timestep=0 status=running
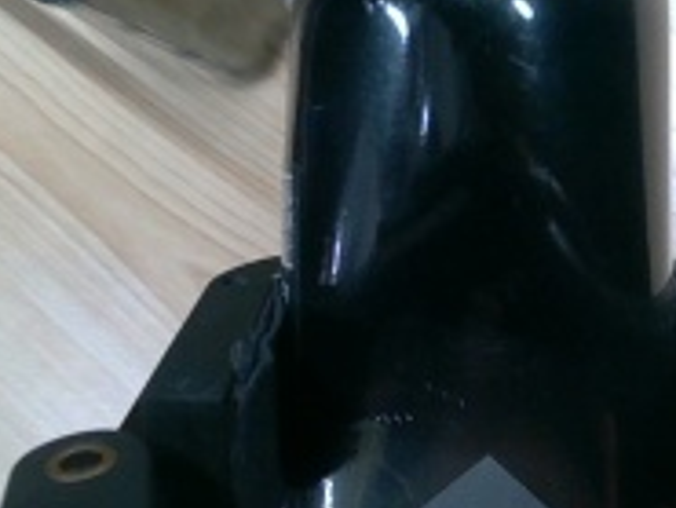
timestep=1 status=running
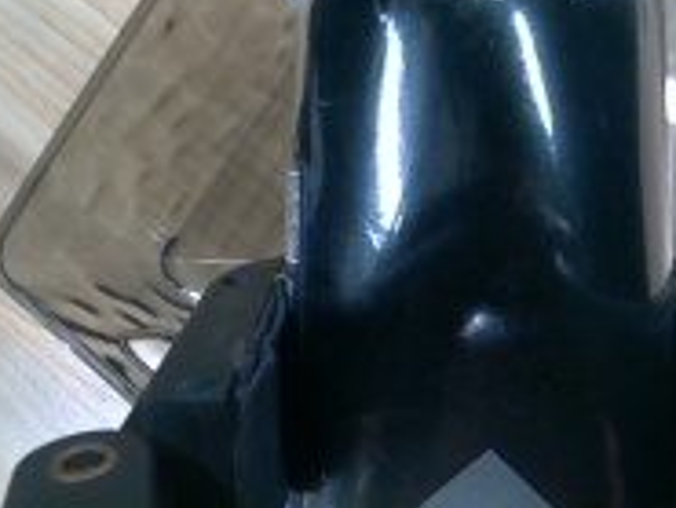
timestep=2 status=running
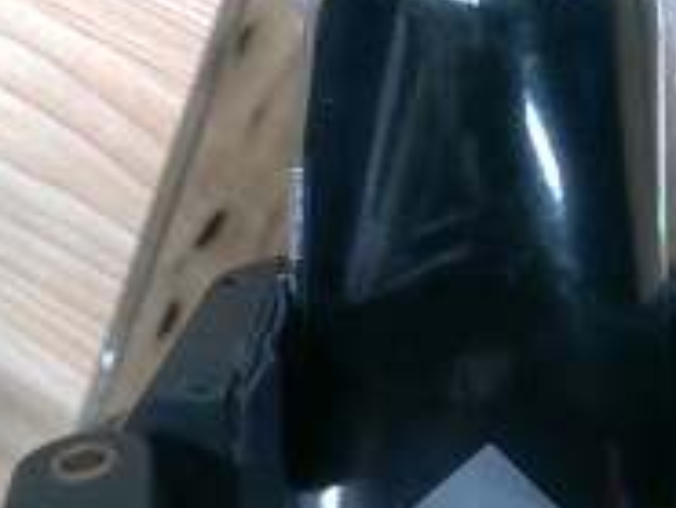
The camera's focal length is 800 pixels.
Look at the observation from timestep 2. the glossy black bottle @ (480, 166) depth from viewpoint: 7.8 cm
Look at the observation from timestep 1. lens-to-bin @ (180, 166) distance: 25.6 cm
